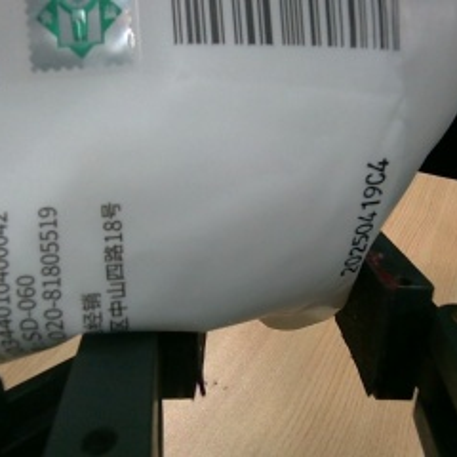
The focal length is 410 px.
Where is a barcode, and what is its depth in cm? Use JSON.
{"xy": [355, 23], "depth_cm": 5.8}
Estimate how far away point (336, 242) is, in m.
0.066
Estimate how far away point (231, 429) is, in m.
0.181
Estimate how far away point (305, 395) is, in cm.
19.4
